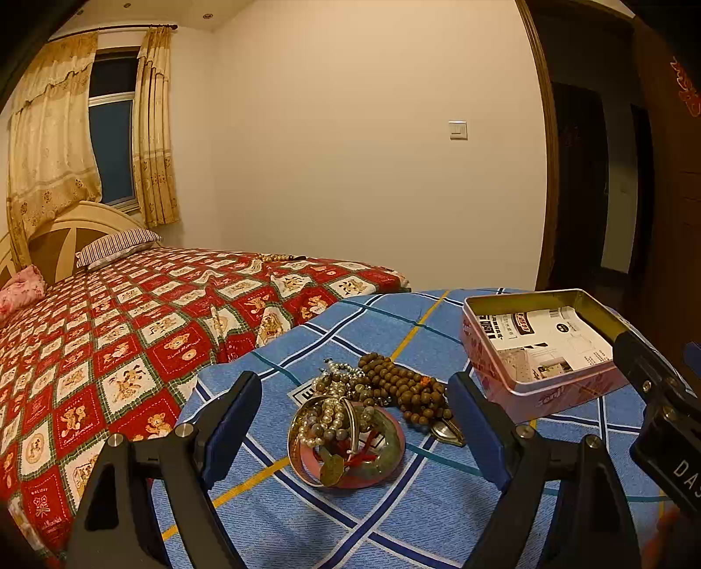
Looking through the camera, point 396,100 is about 1071 mm away.
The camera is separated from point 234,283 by 504 mm.
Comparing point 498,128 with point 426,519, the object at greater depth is point 498,128.
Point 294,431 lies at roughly 182 mm from the camera.
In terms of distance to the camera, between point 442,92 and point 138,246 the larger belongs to point 138,246.
